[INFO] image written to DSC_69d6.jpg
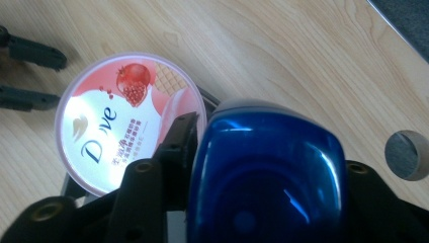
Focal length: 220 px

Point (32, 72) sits 21.3 centimeters from the camera.
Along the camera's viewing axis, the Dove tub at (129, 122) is 13.9 centimeters out.
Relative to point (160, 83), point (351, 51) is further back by 8.3 centimeters.
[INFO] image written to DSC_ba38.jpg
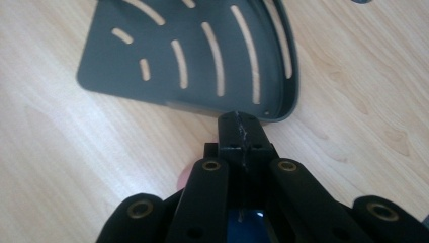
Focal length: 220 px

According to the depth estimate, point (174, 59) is 24.3 centimeters from the camera.
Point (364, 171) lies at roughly 24.9 centimeters from the camera.
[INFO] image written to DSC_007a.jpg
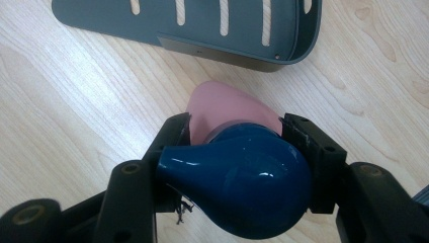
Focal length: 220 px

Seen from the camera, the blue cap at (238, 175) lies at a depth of 7.2 centimeters.
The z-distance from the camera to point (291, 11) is 20.7 centimeters.
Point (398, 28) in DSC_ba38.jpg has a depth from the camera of 27.1 centimeters.
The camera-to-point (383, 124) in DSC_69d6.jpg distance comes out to 21.9 centimeters.
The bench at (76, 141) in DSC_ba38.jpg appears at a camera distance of 22.3 centimeters.
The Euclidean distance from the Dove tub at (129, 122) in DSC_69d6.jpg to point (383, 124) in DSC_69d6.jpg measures 23.8 centimeters.
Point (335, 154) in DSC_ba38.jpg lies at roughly 24.8 centimeters from the camera.
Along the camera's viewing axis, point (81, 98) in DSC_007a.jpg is 20.1 centimeters out.
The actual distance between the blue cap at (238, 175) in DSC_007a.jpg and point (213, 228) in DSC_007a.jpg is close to 17.6 centimeters.
